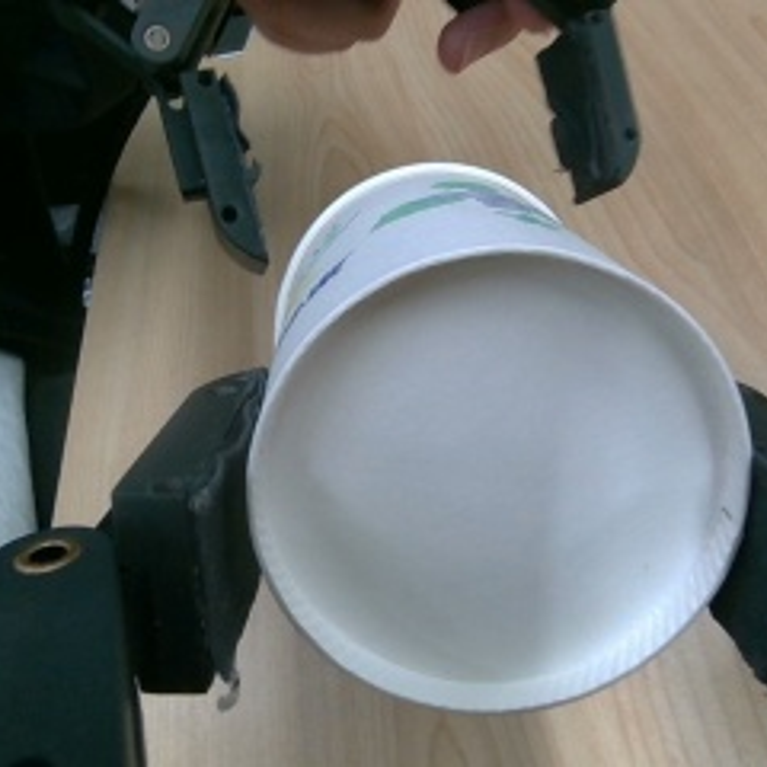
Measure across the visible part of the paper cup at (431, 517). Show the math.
Real size: about 5.2 cm
Opposite edges: (329, 653), (618, 270)
Apparent size = sqrt((618 - 329)^2 + (653 - 270)^2) = 480 px
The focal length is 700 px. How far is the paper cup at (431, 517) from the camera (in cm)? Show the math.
Depth = focal length * real size / apparent size = 700 * 5.2 / 480 = 7.6 cm
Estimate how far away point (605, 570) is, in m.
0.079
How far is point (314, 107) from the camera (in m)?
0.379
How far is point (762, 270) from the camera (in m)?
0.252
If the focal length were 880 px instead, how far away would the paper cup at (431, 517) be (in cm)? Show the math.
Depth = focal length * real size / apparent size = 880 * 5.2 / 480 = 9.5 cm
